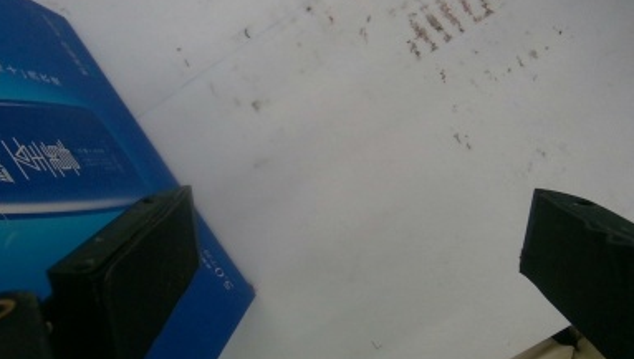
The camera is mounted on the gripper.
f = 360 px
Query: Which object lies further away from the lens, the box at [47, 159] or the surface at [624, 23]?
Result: surface at [624, 23]
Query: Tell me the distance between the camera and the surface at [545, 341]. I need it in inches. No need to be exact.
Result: 10
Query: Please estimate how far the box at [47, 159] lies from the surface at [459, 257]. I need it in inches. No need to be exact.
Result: 10
